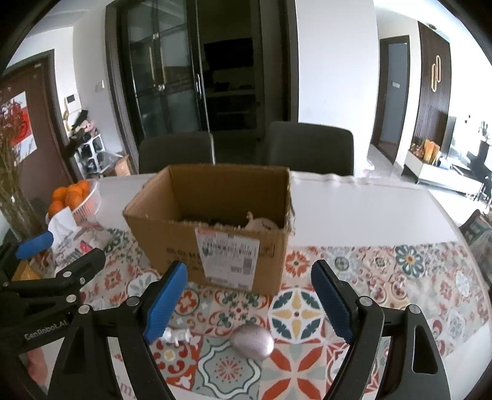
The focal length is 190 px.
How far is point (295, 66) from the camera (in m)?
0.947
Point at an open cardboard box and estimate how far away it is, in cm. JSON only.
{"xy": [215, 243], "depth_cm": 21.6}
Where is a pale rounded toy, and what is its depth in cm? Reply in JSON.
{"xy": [261, 223], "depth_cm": 33.6}
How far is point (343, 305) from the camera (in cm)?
7.2
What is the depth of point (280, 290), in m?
0.295
